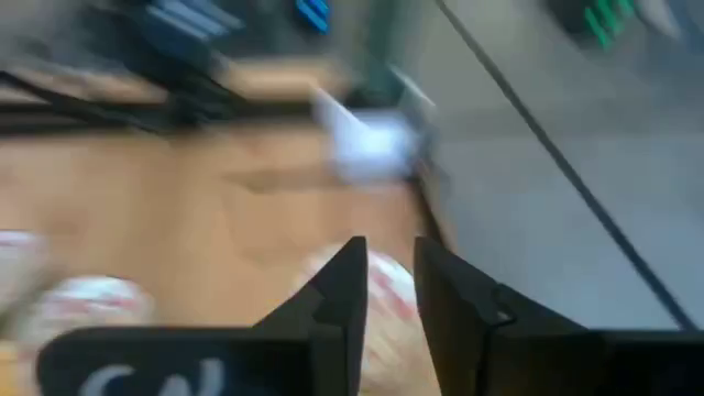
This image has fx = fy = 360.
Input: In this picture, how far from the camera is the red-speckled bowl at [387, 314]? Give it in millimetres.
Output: 404 millimetres
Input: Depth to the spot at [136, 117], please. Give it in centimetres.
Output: 69 centimetres
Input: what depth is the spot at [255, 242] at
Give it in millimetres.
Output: 548 millimetres
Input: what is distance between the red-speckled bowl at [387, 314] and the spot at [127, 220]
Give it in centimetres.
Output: 42 centimetres
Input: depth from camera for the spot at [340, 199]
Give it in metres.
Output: 0.63 metres
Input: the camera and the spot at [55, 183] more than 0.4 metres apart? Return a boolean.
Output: true
